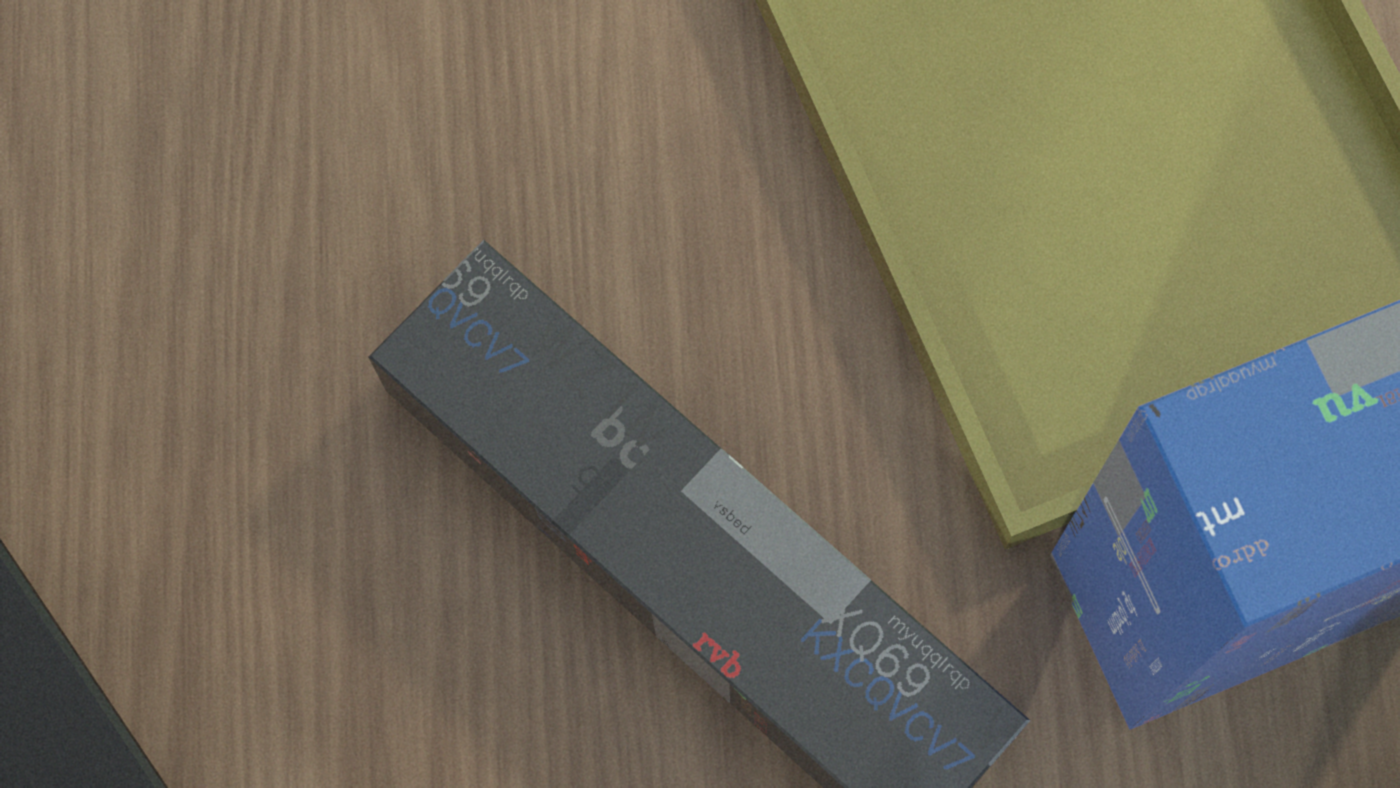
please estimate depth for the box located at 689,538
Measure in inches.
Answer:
26.2 inches.
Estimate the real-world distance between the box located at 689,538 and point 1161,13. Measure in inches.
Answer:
9.0 inches.
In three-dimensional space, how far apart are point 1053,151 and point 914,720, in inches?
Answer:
7.4 inches.
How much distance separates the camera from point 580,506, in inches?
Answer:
26.3 inches.
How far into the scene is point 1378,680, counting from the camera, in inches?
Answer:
27.1 inches.
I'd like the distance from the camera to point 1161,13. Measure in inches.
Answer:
29.2 inches.
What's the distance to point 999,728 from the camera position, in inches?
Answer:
25.5 inches.
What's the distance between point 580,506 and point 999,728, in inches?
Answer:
5.1 inches.
